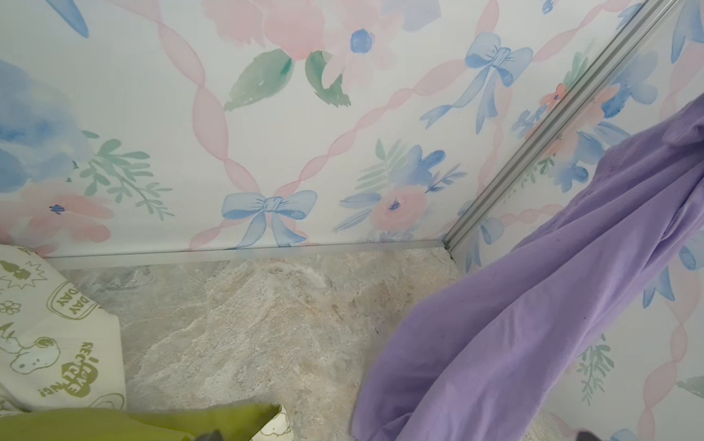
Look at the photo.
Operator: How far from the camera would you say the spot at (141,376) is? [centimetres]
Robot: Somewhere near 41.0 centimetres.
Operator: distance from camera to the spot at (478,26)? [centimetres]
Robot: About 49.0 centimetres from the camera.
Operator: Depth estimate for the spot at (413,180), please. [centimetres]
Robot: It's about 68.2 centimetres away.
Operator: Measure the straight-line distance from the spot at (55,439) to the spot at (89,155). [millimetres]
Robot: approx 255 millimetres
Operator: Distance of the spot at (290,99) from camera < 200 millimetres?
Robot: no
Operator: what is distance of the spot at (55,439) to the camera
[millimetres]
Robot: 270 millimetres.
